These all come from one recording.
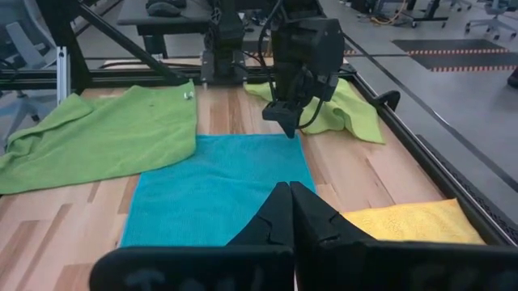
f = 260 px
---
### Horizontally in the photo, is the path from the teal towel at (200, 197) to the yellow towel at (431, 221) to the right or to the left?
right

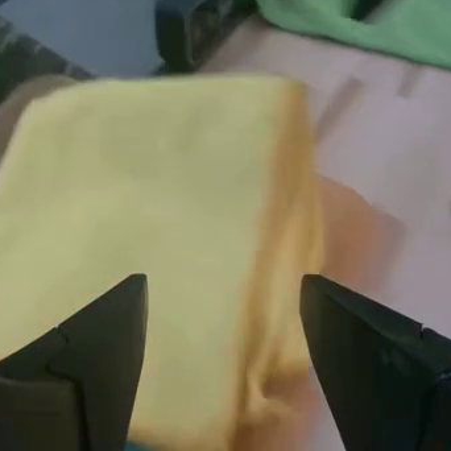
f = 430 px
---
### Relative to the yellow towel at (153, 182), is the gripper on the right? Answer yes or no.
yes

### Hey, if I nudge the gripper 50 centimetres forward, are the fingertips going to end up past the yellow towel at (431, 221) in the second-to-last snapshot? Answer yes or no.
yes

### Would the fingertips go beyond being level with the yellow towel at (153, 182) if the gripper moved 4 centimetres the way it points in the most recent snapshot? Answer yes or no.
no

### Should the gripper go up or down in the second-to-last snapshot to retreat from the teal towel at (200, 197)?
up

